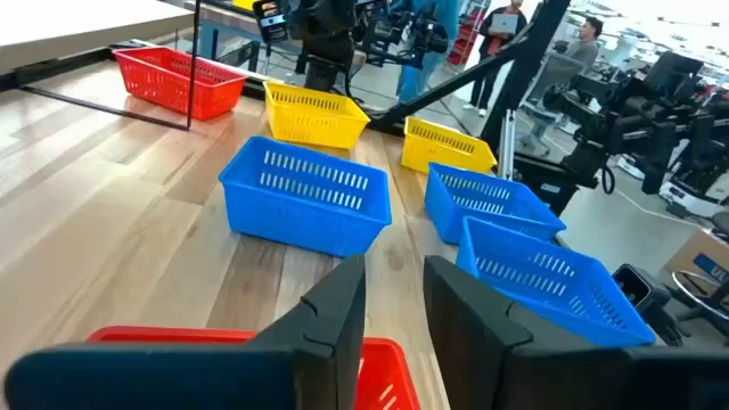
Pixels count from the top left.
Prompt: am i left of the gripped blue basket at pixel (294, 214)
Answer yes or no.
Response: no

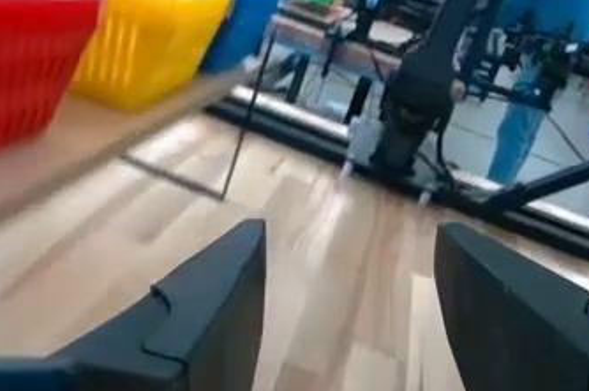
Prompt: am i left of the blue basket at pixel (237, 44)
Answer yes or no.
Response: no

